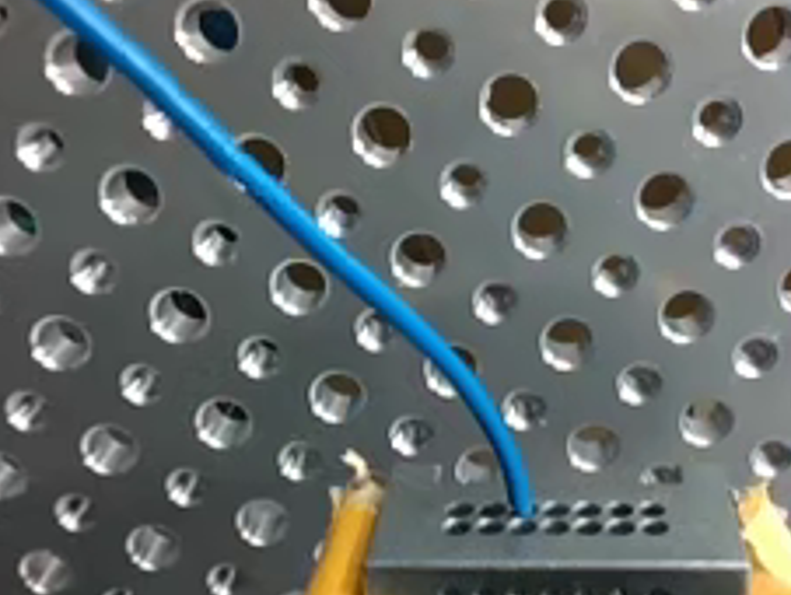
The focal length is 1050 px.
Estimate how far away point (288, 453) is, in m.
0.182
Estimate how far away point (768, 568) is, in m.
0.116
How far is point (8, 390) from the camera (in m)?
0.175
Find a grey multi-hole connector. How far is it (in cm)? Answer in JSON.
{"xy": [624, 565], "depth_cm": 11.0}
